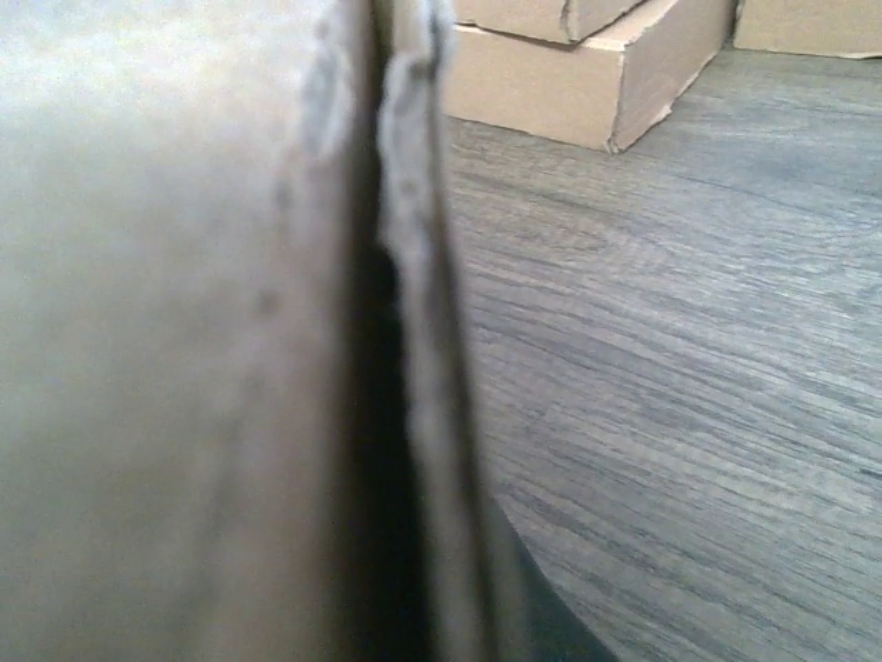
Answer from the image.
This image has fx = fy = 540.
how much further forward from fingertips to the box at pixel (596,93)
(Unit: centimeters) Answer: 25.4 centimeters
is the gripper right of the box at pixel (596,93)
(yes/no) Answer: no
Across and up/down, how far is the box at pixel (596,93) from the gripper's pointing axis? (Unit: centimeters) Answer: right 8.2 centimeters; up 6.5 centimeters
